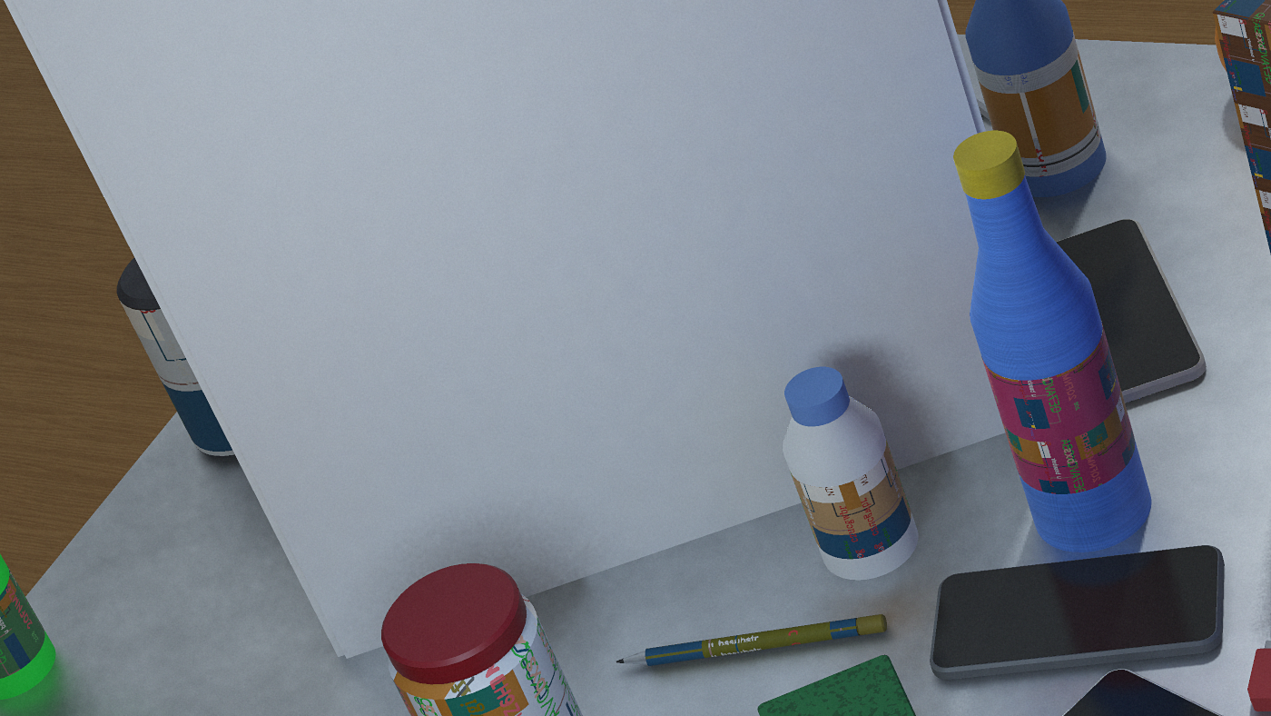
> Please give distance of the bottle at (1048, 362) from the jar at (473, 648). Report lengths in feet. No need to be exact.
approx 1 foot
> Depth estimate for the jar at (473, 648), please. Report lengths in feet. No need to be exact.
Depth: 5 feet.
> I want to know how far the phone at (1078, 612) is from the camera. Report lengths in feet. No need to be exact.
Somewhere near 5 feet.
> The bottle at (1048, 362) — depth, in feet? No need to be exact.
Around 5 feet.
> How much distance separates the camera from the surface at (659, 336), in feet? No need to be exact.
I'd say 5 feet.
